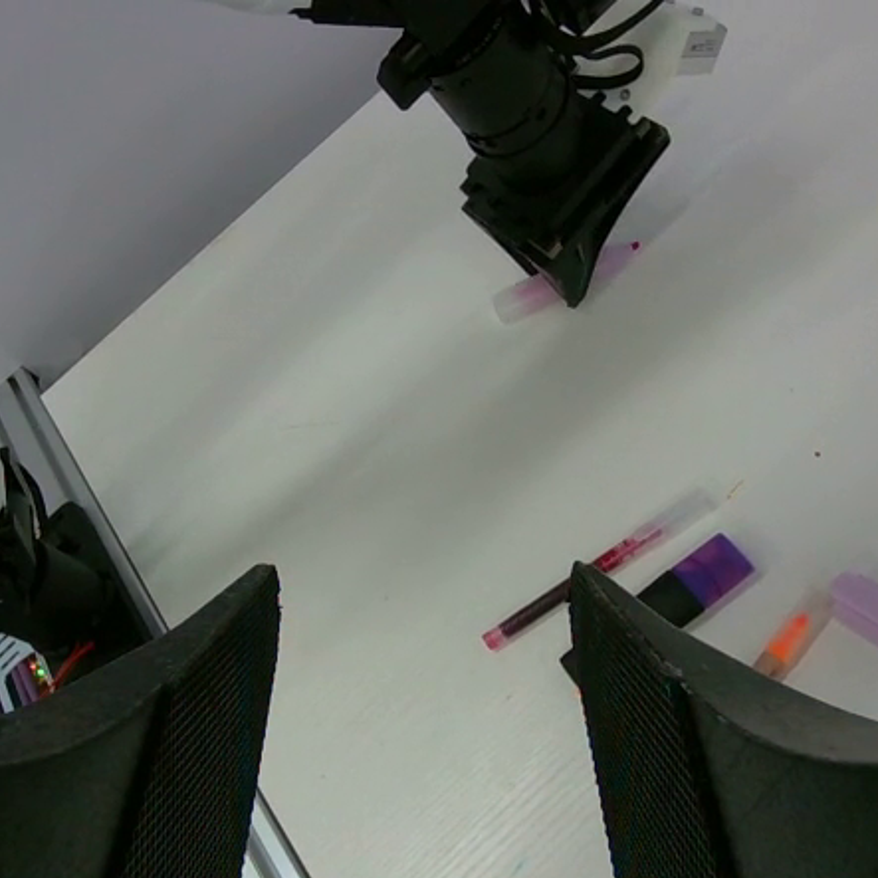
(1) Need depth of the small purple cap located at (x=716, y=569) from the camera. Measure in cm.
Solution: roughly 38.2 cm
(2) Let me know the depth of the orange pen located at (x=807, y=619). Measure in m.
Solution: roughly 0.362 m
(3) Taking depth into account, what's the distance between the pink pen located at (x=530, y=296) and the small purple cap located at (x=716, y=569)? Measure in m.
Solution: roughly 0.233 m
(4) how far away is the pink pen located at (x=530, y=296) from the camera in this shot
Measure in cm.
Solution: roughly 52.5 cm
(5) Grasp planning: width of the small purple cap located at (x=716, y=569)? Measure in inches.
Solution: roughly 1.2 in
